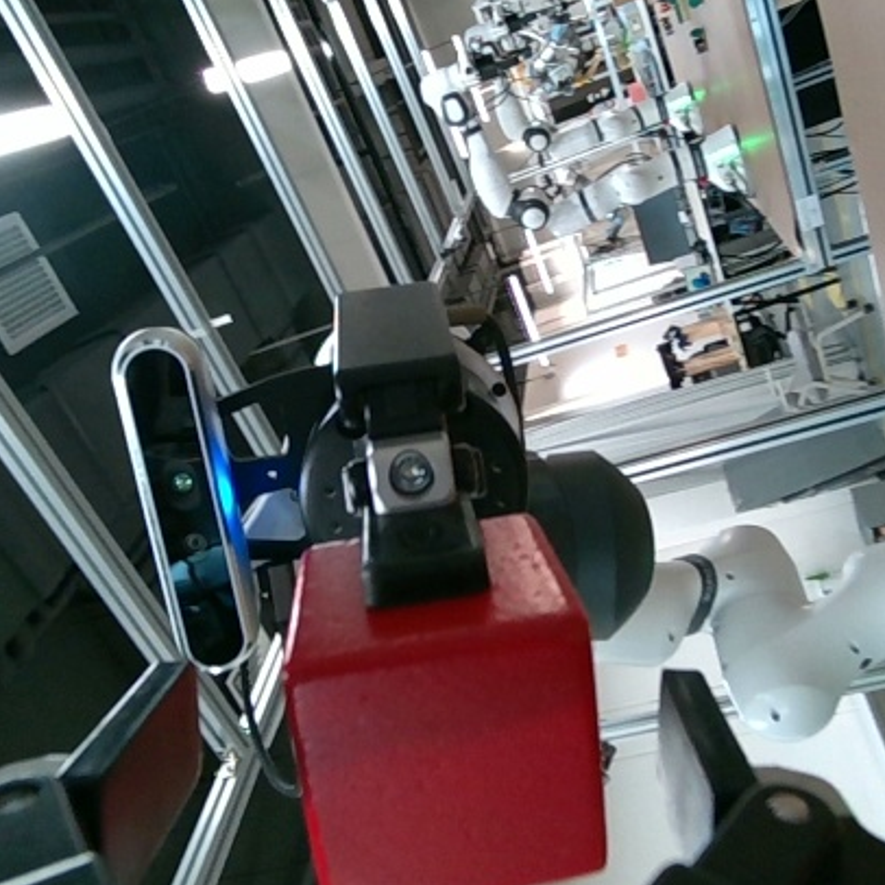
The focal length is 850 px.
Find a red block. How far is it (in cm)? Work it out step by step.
Location: (443, 718)
Edges: (295, 737), (593, 692)
Span in the image = sqrt((593 - 295)**2 + (737 - 692)**2) = 301 px
True span ~ 5.9 cm
Depth = focal length * true span / span in the image = 850 * 5.9 / 301 = 16.7 cm
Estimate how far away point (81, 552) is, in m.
1.13
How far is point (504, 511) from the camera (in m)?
0.33
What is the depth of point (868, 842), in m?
0.11
